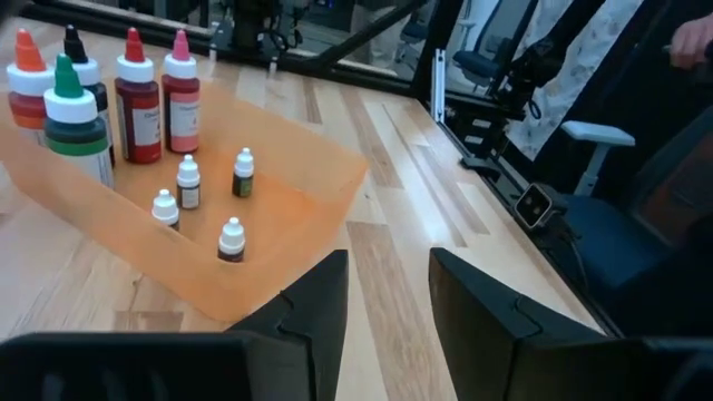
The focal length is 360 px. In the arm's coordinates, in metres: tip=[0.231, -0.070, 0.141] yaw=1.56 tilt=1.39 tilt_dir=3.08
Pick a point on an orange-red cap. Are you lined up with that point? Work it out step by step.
Orange-red cap: at (28, 59)
Spot straight below the gripper: below the image
Gap right in the image ~ -0.242 m
Gap up in the image ~ 0.183 m
Image right, in the arm's axes = (cos(yaw), sin(yaw)) = (cos(1.56), sin(1.56)) = (0.011, 1.000)
Image up, in the arm's axes = (-sin(yaw), cos(yaw)) = (-1.000, 0.011)
Move = gap right * image right + gap up * image up = -0.242 * (0.011, 1.000) + 0.183 * (-1.000, 0.011) = (-0.186, -0.240) m
Target = tip + move = (0.231, -0.070) + (-0.186, -0.240) = (0.045, -0.310) m
Distance to move = sqrt((-0.186)**2 + (-0.240)**2) = 0.304 m
Lined up (within 0.02 m)? 0.304 >= 0.02, so no
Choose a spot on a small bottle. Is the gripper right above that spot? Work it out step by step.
Small bottle: at (189, 176)
Spot straight below the gripper: below the image
Gap right in the image ~ -0.133 m
Gap up in the image ~ 0.194 m
Image right, in the arm's axes = (cos(yaw), sin(yaw)) = (cos(1.56), sin(1.56)) = (0.011, 1.000)
Image up, in the arm's axes = (-sin(yaw), cos(yaw)) = (-1.000, 0.011)
Move = gap right * image right + gap up * image up = -0.133 * (0.011, 1.000) + 0.194 * (-1.000, 0.011) = (-0.195, -0.131) m
Target = tip + move = (0.231, -0.070) + (-0.195, -0.131) = (0.036, -0.201) m
Distance to move = sqrt((-0.195)**2 + (-0.131)**2) = 0.235 m
Lined up (within 0.02 m)? 0.235 >= 0.02, so no
